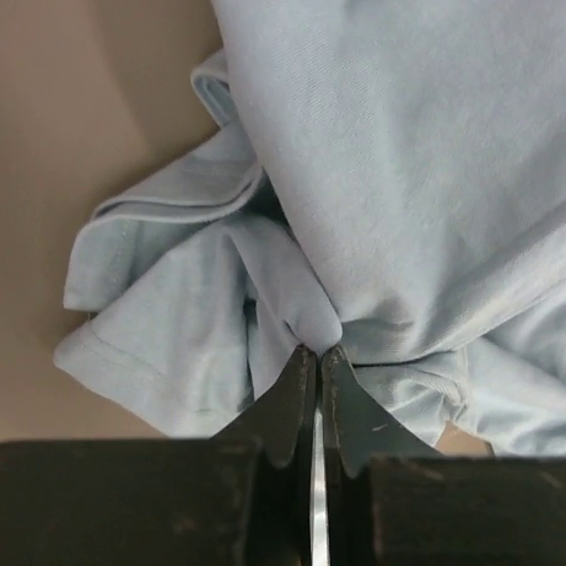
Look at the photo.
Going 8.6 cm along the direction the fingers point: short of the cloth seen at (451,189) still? no
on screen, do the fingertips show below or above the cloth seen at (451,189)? below
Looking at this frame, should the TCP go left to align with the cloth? no
